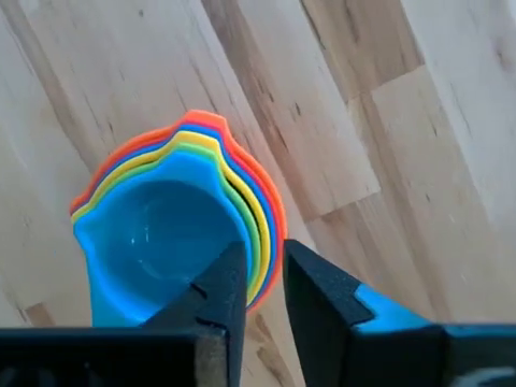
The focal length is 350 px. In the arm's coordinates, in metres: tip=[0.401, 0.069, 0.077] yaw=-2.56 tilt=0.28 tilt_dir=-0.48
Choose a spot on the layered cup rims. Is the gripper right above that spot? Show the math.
Layered cup rims: at (259, 242)
Going straight down, the gripper lands at: (270, 238)
Offset right in the picture ~ -0.004 m
Offset up in the picture ~ -0.001 m
Picture right, in the arm's axes = (cos(yaw), sin(yaw)) = (cos(-2.56), sin(-2.56)) = (-0.836, -0.549)
Picture up, in the arm's axes = (-sin(yaw), cos(yaw)) = (0.549, -0.836)
Move = offset right * picture right + offset up * picture up = -0.004 * (-0.836, -0.549) + (-0.001) * (0.549, -0.836) = (0.003, 0.003) m
Goal = tip + move = (0.401, 0.069) + (0.003, 0.003) = (0.404, 0.072) m
Length of the move = sqrt(0.003**2 + 0.003**2) = 0.004 m
Lined up (within 0.02 m)? 0.004 < 0.02, so yes
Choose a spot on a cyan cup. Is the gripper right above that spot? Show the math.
Cyan cup: at (153, 247)
Going straight down, the gripper lands at: (270, 238)
Offset right in the picture ~ -0.047 m
Offset up in the picture ~ -0.006 m
Picture right, in the arm's axes = (cos(yaw), sin(yaw)) = (cos(-2.56), sin(-2.56)) = (-0.836, -0.549)
Picture up, in the arm's axes = (-sin(yaw), cos(yaw)) = (0.549, -0.836)
Move = offset right * picture right + offset up * picture up = -0.047 * (-0.836, -0.549) + (-0.006) * (0.549, -0.836) = (0.036, 0.031) m
Goal = tip + move = (0.401, 0.069) + (0.036, 0.031) = (0.437, 0.100) m
Length of the move = sqrt(0.036**2 + 0.031**2) = 0.048 m
Lined up (within 0.02 m)? 0.048 >= 0.02, so no
